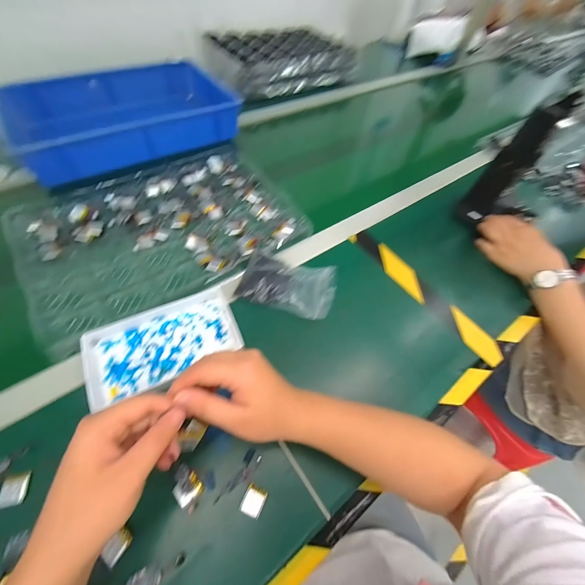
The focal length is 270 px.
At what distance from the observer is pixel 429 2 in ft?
4.43

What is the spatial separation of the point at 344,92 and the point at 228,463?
3.487ft

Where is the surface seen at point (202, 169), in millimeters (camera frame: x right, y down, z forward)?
(-191, -261, 575)

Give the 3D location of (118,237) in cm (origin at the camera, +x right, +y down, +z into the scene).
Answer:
(-30.0, -9.5, 46.7)

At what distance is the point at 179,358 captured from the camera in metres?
0.36

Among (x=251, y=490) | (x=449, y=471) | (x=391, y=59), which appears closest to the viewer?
(x=449, y=471)

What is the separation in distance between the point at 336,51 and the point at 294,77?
0.17 meters

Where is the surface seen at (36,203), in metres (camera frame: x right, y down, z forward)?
(-0.454, -0.158, 0.482)

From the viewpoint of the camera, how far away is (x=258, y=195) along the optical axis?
536 mm

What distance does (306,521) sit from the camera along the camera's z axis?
31.5 cm

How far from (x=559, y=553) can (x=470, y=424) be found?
3.020ft

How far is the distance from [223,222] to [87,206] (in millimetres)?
242

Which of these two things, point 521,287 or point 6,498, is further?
point 521,287

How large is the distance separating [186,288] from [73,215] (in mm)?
256

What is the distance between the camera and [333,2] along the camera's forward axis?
6.090 ft

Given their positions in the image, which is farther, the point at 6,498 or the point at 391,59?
the point at 391,59

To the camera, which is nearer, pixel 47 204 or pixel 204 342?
pixel 204 342

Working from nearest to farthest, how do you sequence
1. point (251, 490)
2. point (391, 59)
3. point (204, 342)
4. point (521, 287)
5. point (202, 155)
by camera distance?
1. point (251, 490)
2. point (204, 342)
3. point (521, 287)
4. point (202, 155)
5. point (391, 59)

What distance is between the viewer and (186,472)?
0.28 m

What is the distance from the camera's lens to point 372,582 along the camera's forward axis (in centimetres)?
33.4

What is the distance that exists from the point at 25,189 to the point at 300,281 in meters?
0.57

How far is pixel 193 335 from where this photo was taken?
1.223ft

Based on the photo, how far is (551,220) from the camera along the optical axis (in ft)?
2.16
